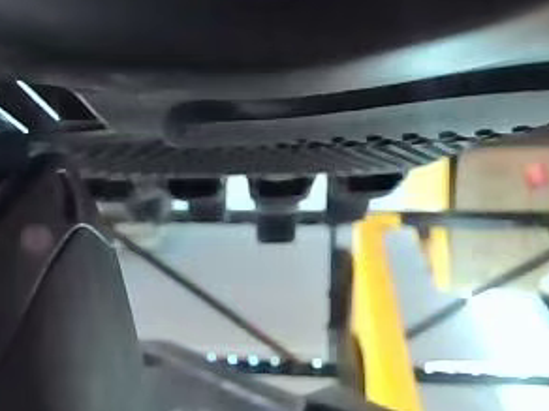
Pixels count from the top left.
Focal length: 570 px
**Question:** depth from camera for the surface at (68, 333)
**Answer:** 66 mm

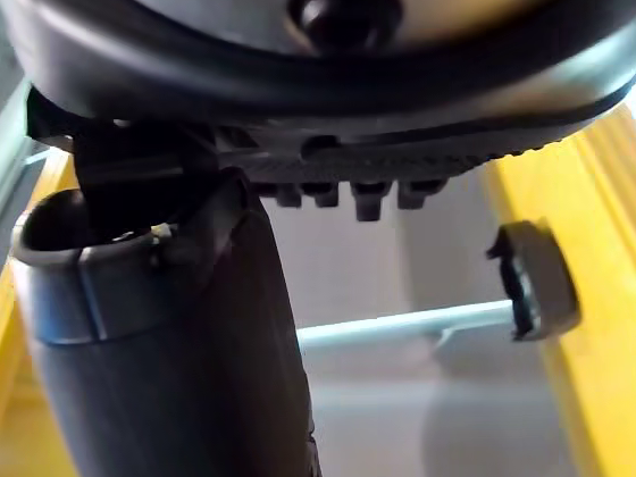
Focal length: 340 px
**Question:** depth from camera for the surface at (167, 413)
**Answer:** 61 mm

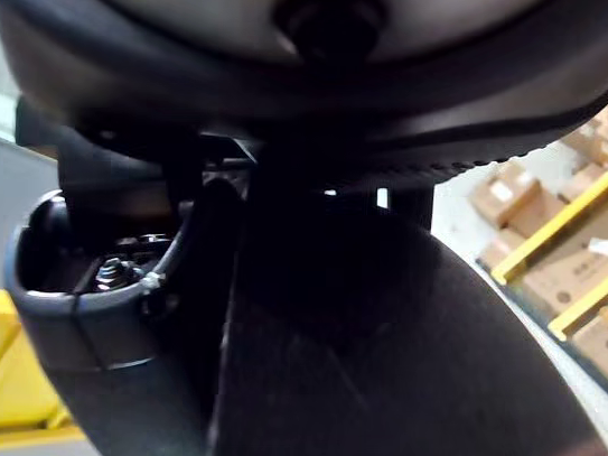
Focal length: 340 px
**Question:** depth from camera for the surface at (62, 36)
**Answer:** 44 mm

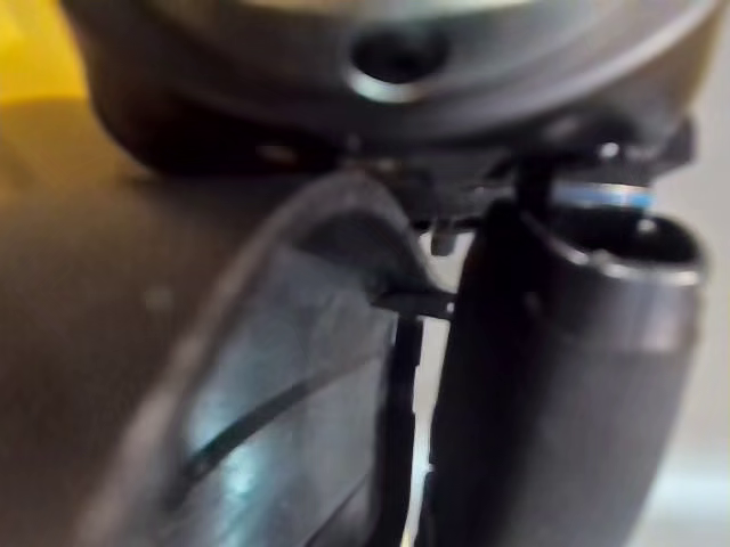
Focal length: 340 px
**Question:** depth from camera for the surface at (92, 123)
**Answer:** 110 mm

